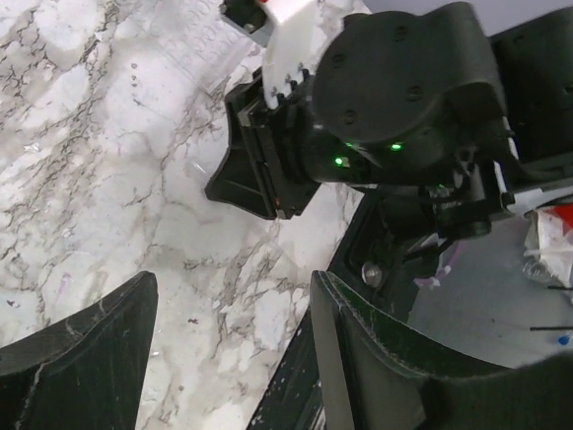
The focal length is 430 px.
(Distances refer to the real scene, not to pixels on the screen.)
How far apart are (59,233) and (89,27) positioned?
0.184 metres

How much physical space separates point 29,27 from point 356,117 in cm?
29.5

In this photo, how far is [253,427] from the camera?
35.9 cm

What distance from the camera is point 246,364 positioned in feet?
1.210

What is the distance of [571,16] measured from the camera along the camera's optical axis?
0.206 m

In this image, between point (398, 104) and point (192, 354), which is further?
point (192, 354)

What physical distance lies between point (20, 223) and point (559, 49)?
334 millimetres

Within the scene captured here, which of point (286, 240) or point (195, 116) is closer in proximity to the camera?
point (195, 116)

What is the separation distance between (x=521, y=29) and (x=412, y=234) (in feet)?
1.006

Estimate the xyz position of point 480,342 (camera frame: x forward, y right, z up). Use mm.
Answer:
(583, 259, -171)

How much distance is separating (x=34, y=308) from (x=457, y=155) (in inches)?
11.11

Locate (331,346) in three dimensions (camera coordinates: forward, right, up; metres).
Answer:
(0.113, 0.012, -0.035)

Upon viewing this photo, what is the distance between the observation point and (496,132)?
20.4 cm

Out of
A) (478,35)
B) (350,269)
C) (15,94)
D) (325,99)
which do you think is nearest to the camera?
(478,35)

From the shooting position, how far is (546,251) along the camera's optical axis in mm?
723

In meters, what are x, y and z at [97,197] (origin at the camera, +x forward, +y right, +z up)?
(0.326, -0.149, 0.014)

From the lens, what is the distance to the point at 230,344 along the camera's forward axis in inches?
14.33

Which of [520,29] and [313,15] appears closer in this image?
[520,29]

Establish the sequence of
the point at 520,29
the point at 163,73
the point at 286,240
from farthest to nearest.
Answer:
the point at 286,240
the point at 163,73
the point at 520,29

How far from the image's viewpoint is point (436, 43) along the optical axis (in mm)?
172

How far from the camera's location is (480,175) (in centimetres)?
41.0

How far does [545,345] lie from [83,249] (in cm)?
69.6

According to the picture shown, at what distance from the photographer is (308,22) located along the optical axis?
26.6 centimetres
